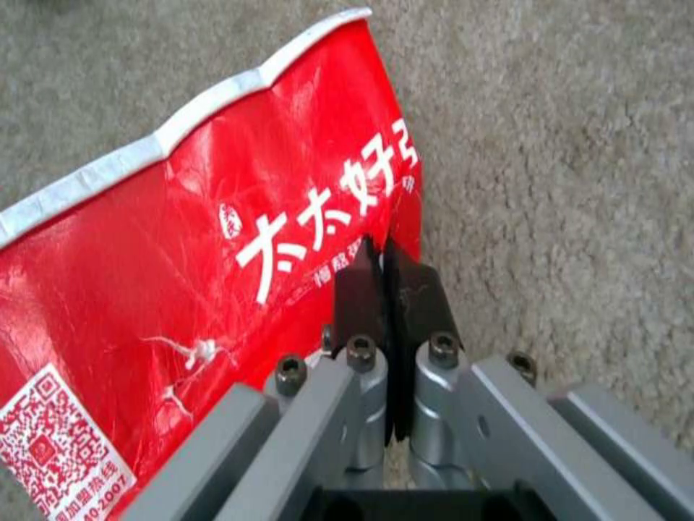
The spot at (607, 438) appears at a camera distance of 6.8 cm.
From the spot at (637, 100) to the spot at (229, 70) it is 17.9 cm.
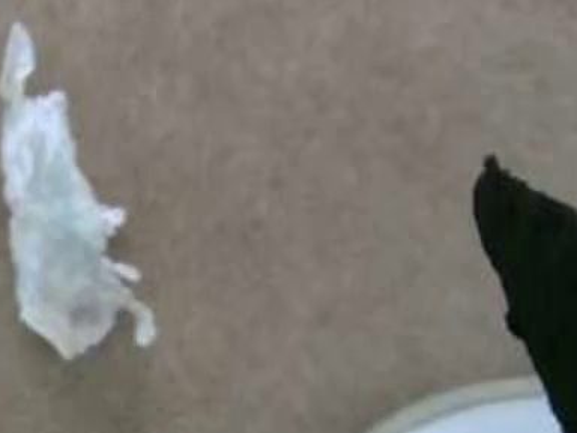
The spot at (301, 233) appears at a camera distance of 32.4 cm.
From the spot at (301, 233) to the spot at (266, 179) it is 2.4 cm.
